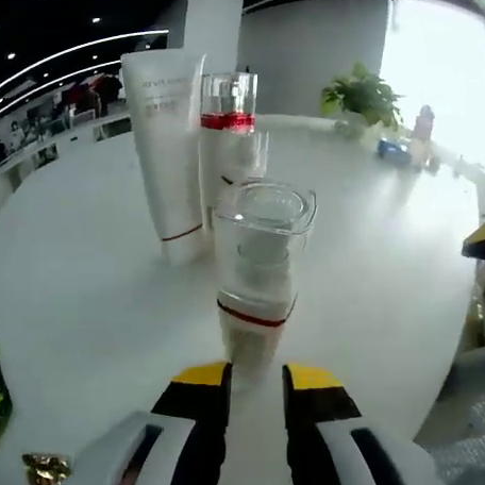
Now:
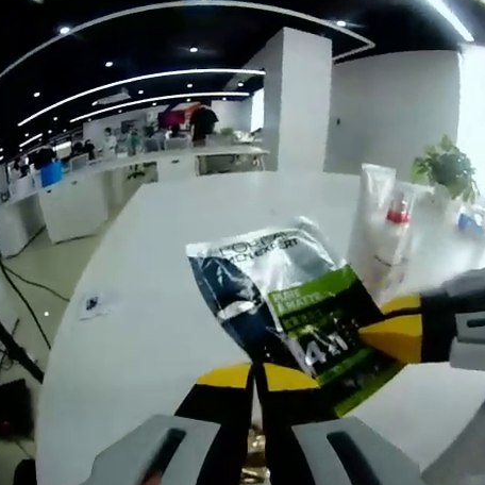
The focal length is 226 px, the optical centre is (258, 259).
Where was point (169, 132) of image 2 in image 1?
[73, 109]
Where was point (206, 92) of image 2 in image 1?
[113, 60]
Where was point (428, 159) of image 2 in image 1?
[337, 87]
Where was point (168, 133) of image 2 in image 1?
[72, 111]
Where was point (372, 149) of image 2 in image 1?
[285, 92]
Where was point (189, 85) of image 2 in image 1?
[95, 57]
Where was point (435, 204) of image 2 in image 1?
[347, 134]
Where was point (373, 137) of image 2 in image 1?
[286, 81]
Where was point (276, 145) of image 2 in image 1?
hidden
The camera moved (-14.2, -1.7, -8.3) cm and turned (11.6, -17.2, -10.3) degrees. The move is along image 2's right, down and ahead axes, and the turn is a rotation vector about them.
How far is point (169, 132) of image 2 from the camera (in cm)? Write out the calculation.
In image 1: (73, 109)
Lens distortion: too large to triangulate
Estimated depth ≈ 346.0 cm
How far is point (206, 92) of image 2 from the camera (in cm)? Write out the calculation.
In image 1: (113, 60)
Lens distortion: too large to triangulate
Estimated depth ≈ 414.1 cm
